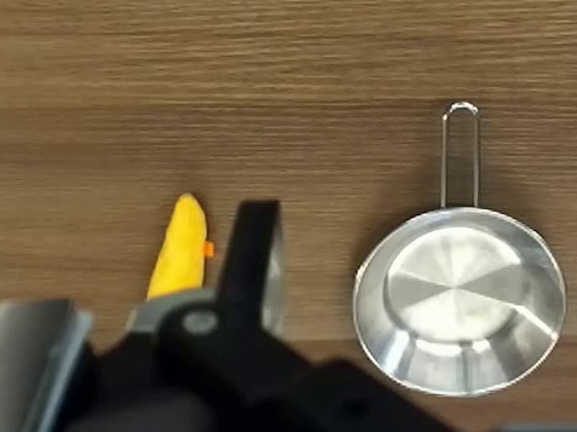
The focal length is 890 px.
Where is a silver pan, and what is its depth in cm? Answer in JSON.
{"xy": [461, 287], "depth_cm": 59.0}
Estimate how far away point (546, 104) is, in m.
0.549
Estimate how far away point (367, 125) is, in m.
0.554
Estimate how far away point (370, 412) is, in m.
0.091
